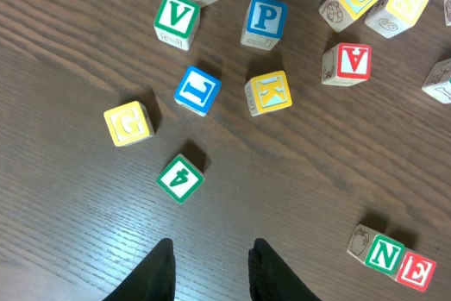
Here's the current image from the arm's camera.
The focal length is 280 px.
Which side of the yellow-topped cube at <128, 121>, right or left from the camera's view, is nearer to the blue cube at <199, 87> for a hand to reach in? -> Right.
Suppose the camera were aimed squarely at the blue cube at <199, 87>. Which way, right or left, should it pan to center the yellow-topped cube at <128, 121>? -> Left.
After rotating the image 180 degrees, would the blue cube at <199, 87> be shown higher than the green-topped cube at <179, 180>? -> No.
